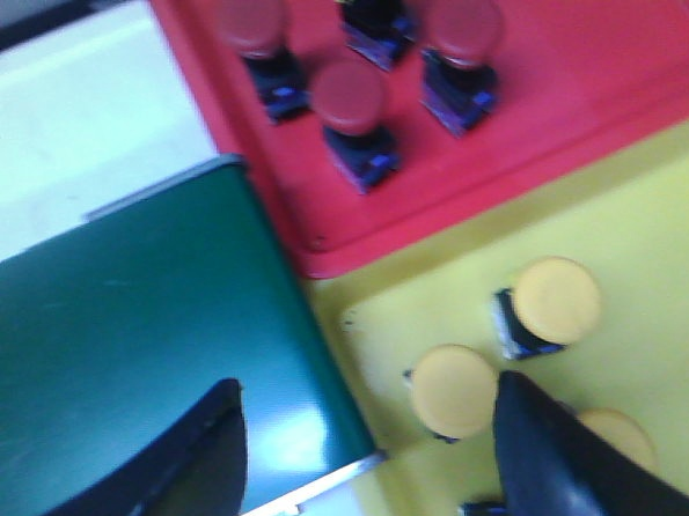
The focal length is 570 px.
[request] What move do the gripper fingers need, in their own frame, to reach the red tray near <579, 105>?
[reply] right 12.6 cm, up 3.8 cm, forward 26.8 cm
[request] Along the gripper's pointing direction, would the green belt near <140, 336> lie beyond a 8 cm advance? (yes/no)
[reply] yes
[request] Sideways adjustment for the green belt near <140, 336>?
[reply] left 10.6 cm
[request] How far away is the yellow tray near <673, 231> from the hand's fingertips?
[reply] 28.1 cm
